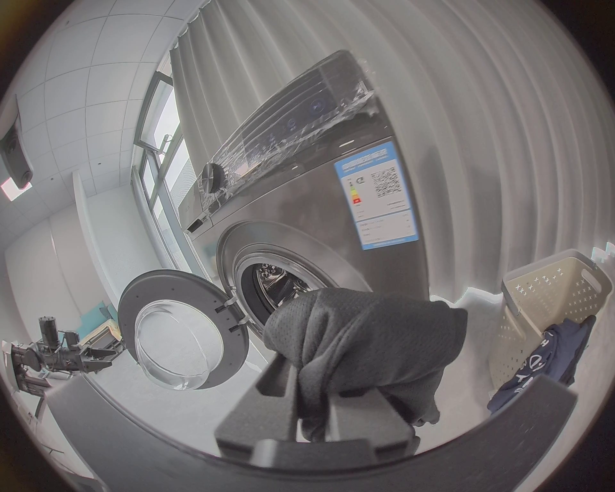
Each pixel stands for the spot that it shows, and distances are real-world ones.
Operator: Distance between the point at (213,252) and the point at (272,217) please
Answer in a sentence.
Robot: The point at (213,252) and the point at (272,217) are 26.6 cm apart.
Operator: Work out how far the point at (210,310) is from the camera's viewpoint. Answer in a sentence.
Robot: Relative to the camera, the point at (210,310) sits at a depth of 42.5 cm.
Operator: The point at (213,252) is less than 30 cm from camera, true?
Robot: No
